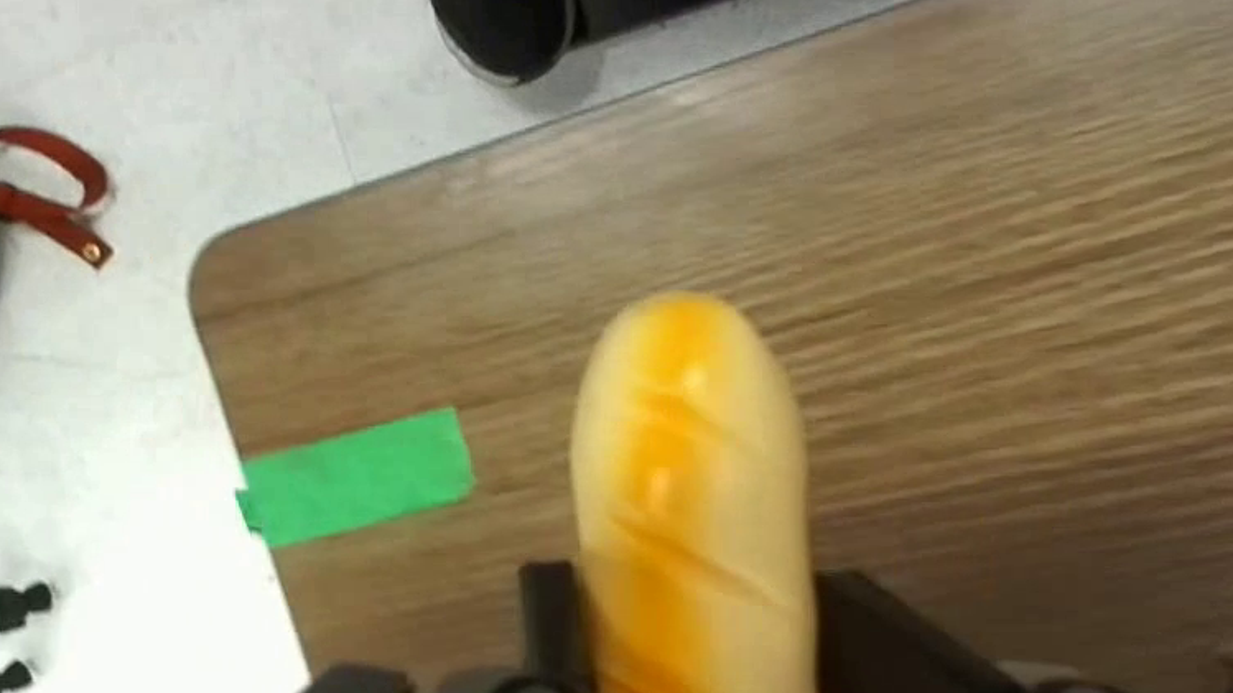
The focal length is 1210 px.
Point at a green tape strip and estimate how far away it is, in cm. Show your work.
Position in the image: (348, 483)
Opposite edges: (242, 510), (466, 450)
Size in the image = sqrt((466 - 242)**2 + (510 - 450)**2) = 232 px
Real size ~ 6.2 cm
Distance = focal length * real size / size in the image = 1210 * 6.2 / 232 = 32.3 cm
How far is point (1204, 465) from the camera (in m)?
0.273
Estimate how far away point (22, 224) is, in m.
1.031
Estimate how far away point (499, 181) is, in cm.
28.8
